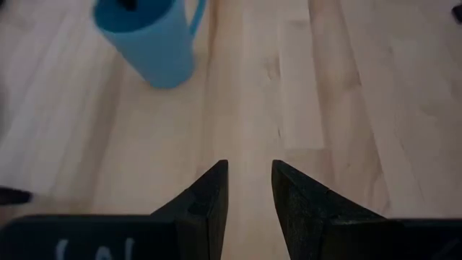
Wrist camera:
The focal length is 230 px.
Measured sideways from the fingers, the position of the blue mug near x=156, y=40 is 3.3 in left.
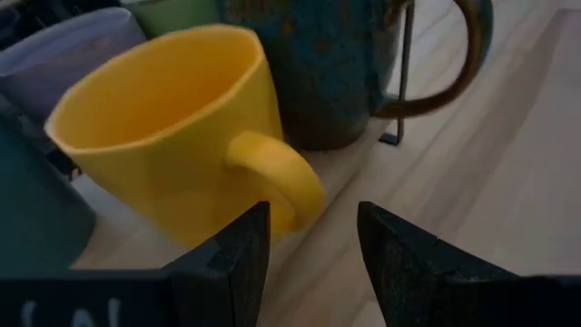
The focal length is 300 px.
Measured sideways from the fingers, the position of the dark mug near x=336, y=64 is 0.4 in right.
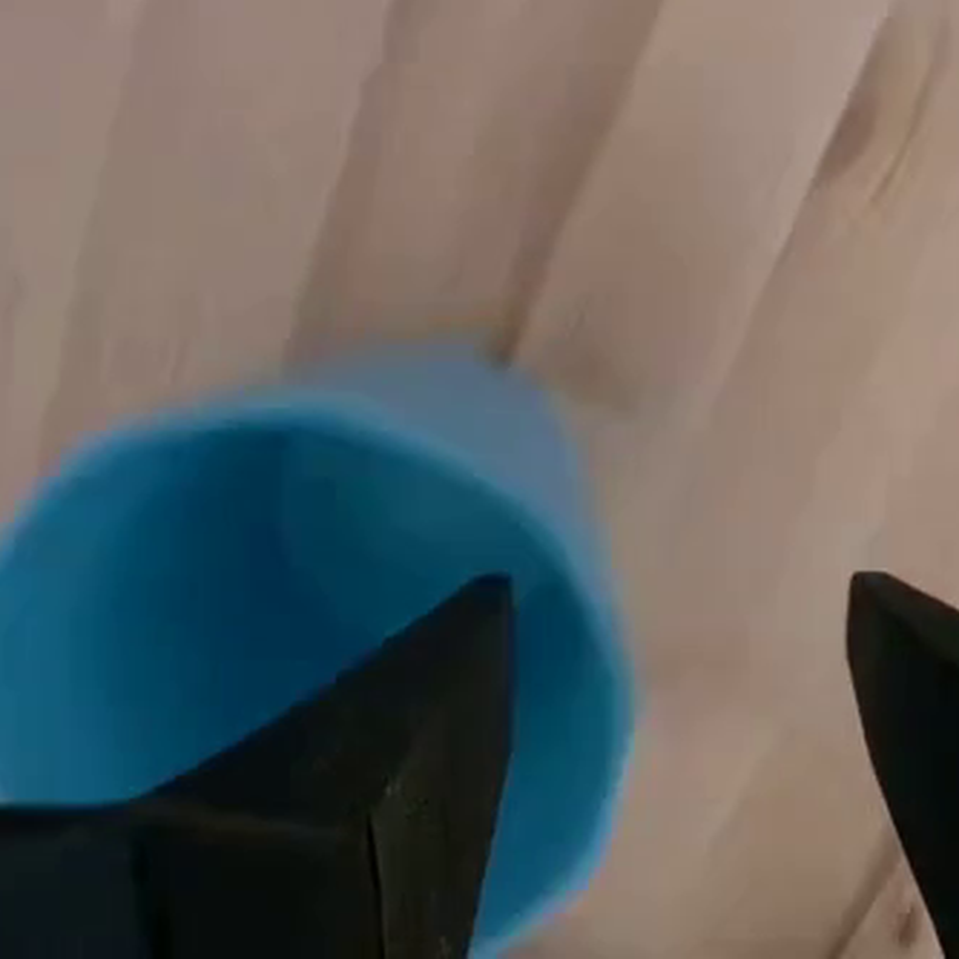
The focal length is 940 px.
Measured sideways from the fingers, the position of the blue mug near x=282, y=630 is 3.2 in left.
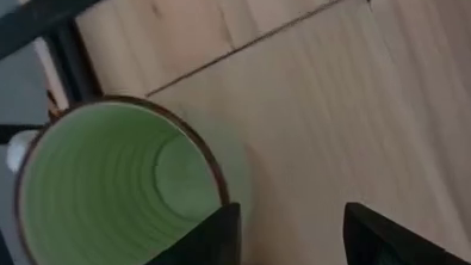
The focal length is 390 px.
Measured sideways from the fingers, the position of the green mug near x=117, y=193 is 3.5 in left.
